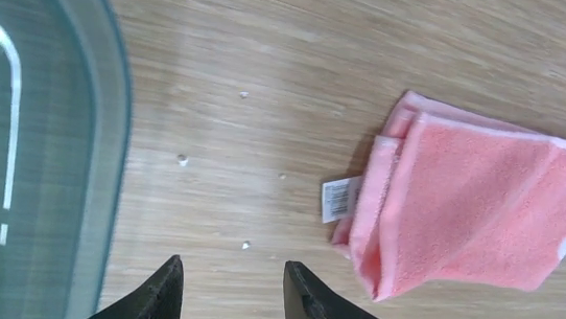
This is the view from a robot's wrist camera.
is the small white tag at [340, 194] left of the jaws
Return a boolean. false
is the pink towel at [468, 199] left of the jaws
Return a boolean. false
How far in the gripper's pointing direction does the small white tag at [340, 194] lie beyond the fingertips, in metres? 0.110 m
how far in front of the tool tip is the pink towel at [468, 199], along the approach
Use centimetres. 11.2 cm
